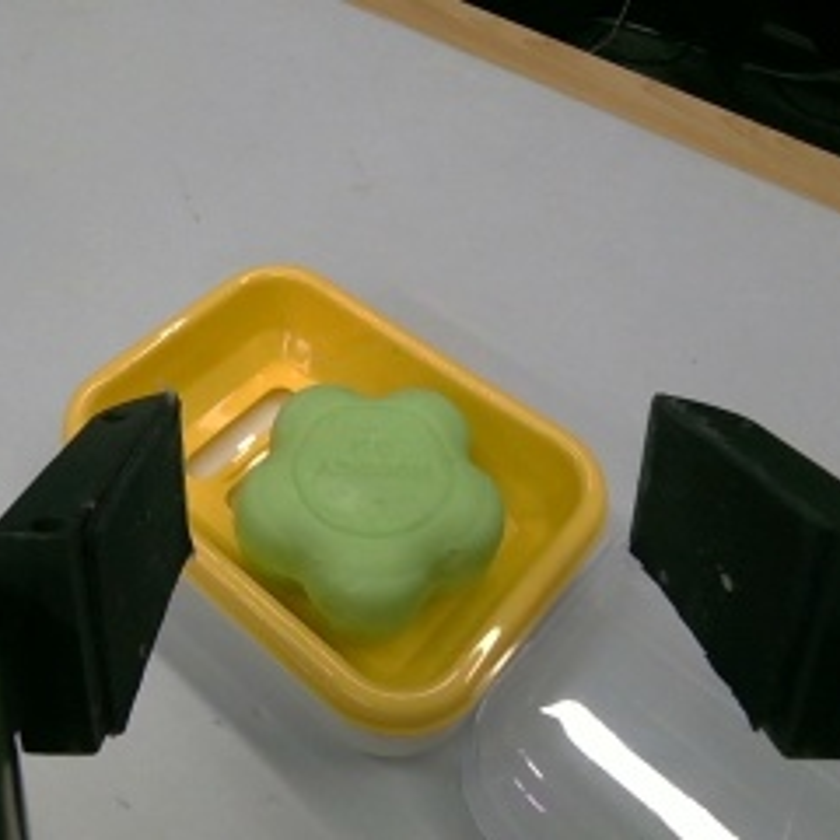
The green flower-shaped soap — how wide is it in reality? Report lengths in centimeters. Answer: 6.2cm
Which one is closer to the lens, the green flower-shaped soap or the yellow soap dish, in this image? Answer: the green flower-shaped soap
